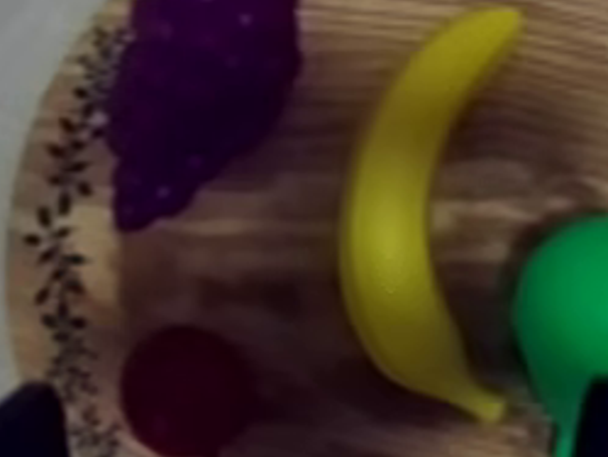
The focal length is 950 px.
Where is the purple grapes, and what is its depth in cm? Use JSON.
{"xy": [203, 57], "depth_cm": 31.0}
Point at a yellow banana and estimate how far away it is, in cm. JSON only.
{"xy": [411, 230], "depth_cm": 32.0}
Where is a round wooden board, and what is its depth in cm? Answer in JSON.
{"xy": [62, 218], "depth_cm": 35.7}
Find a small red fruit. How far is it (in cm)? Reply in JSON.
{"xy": [191, 389], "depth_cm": 31.8}
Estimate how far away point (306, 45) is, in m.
0.36
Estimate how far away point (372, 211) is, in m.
0.32
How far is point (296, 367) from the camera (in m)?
0.35
